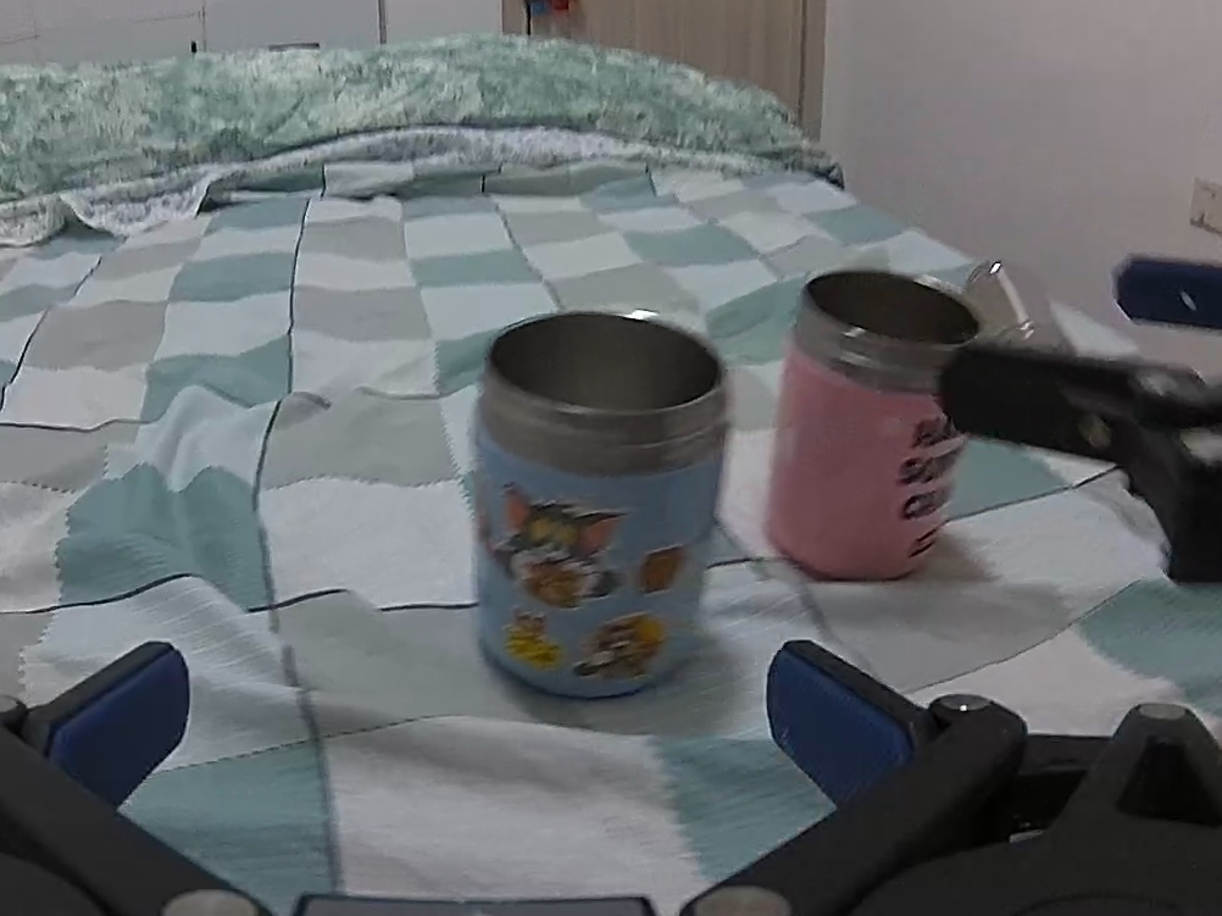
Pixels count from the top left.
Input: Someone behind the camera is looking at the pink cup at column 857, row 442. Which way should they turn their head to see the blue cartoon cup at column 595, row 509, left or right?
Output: left
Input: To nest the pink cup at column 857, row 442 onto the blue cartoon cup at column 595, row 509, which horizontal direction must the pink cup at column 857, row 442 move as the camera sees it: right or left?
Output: left
